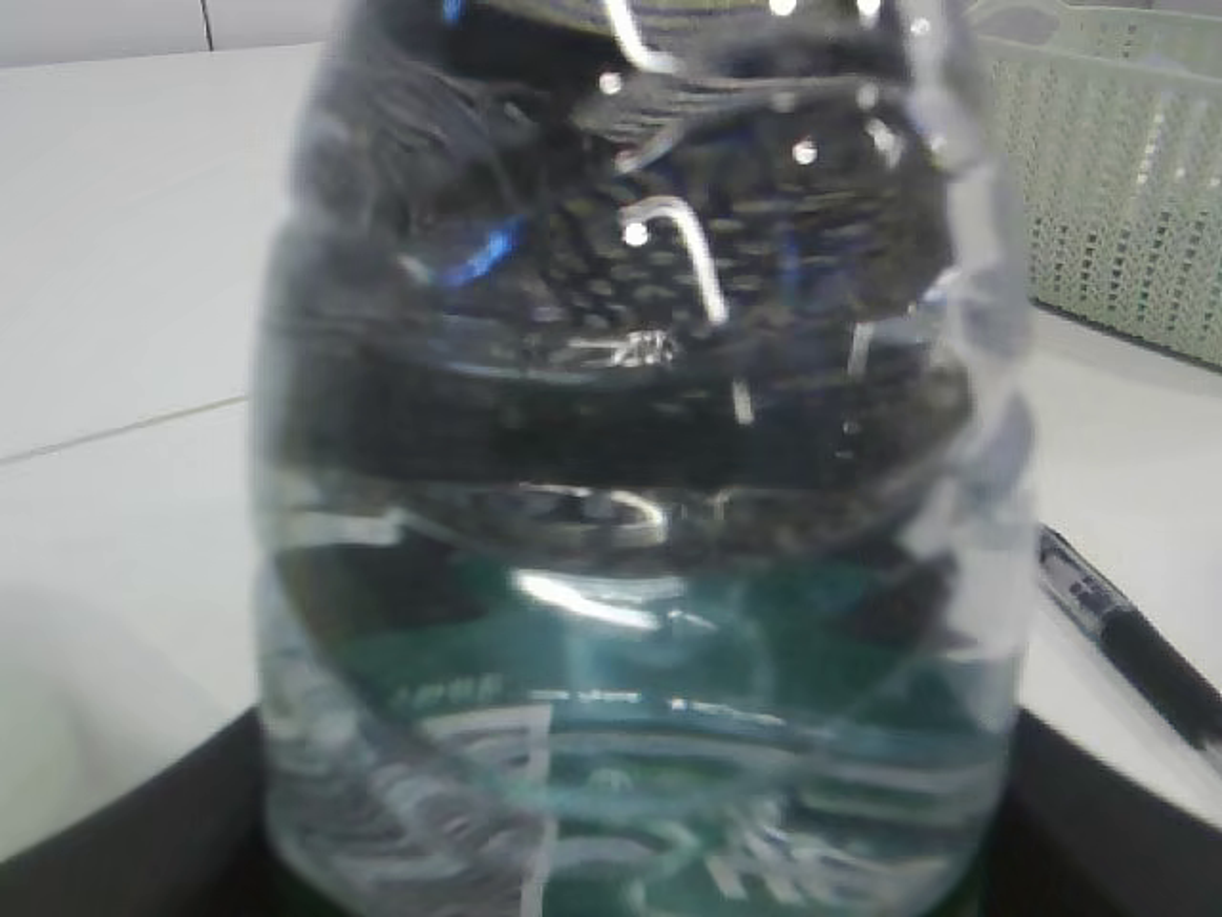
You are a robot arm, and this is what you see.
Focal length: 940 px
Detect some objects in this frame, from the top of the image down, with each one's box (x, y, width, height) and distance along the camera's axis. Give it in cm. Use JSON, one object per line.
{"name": "white plastic basket", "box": [968, 0, 254, 365], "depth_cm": 31.8}
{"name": "black marker pen", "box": [1039, 527, 183, 245], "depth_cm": 19.6}

